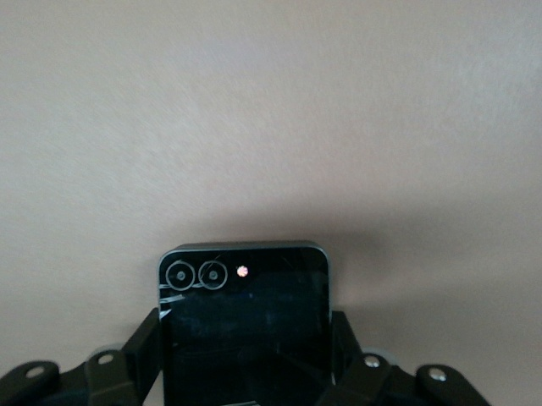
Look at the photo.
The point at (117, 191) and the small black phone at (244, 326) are 8.6 cm apart.
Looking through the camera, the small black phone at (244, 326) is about 13.9 cm away.
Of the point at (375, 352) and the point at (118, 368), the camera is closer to the point at (118, 368).
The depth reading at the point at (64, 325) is 15.6 cm.
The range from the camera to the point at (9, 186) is 15.3 cm.
